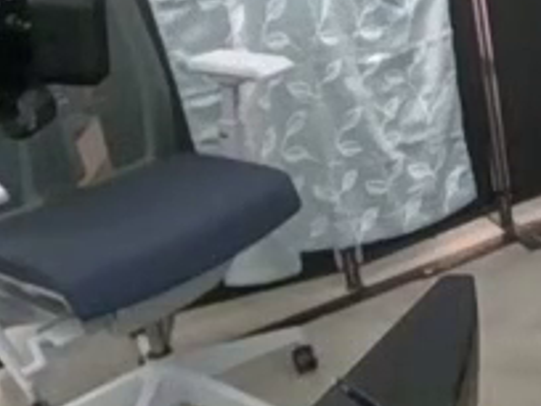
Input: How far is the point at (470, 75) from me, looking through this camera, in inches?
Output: approx. 94.3 in
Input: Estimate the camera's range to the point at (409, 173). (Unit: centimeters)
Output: approx. 239.7 cm
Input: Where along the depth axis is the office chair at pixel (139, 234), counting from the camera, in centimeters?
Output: approx. 131.6 cm
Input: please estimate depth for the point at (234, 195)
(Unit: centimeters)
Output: approx. 140.1 cm
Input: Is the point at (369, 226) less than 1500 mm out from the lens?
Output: no
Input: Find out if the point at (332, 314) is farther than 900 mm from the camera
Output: yes
